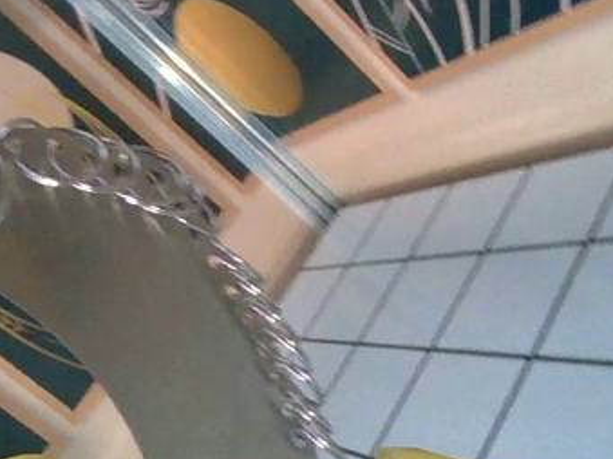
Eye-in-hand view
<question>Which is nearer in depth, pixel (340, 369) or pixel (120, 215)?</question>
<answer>Pixel (120, 215) is nearer.</answer>
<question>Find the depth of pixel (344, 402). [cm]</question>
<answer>I'd estimate 62.4 cm.</answer>
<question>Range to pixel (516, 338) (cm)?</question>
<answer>It's 52.7 cm away.</answer>
